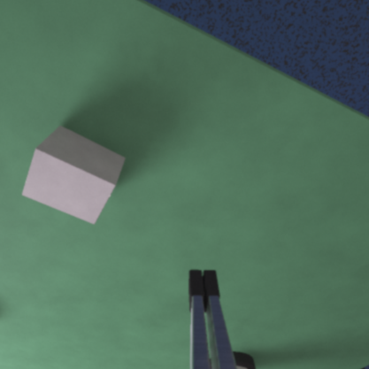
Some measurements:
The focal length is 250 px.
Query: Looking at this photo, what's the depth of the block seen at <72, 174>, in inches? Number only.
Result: 8.0
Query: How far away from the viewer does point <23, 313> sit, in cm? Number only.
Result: 40.6
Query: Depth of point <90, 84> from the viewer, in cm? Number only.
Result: 21.3
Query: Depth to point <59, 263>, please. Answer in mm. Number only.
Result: 338
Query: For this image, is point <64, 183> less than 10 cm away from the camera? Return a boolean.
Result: false
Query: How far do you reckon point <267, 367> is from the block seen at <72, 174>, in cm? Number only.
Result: 57.2
